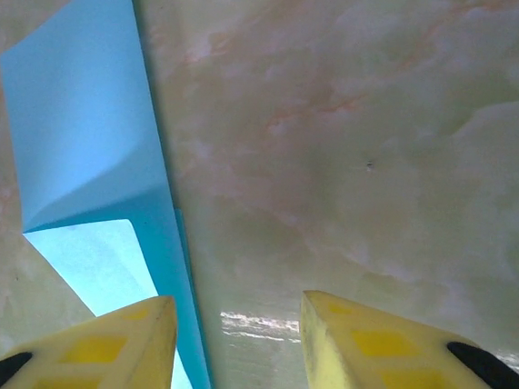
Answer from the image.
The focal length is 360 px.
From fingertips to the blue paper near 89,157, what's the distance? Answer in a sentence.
From the fingertips, the distance to the blue paper near 89,157 comes to 11.0 centimeters.

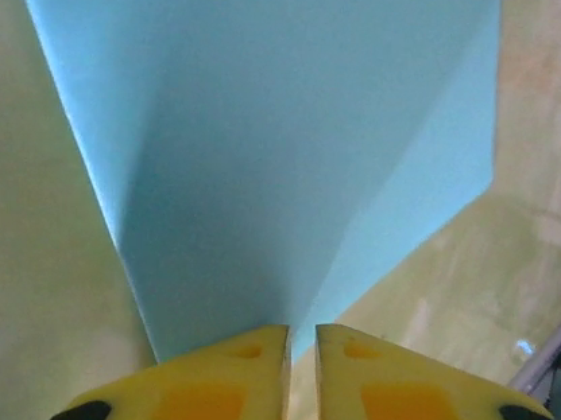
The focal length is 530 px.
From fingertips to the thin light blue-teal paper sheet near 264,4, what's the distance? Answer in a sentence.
From the fingertips, the distance to the thin light blue-teal paper sheet near 264,4 comes to 5.5 centimeters.

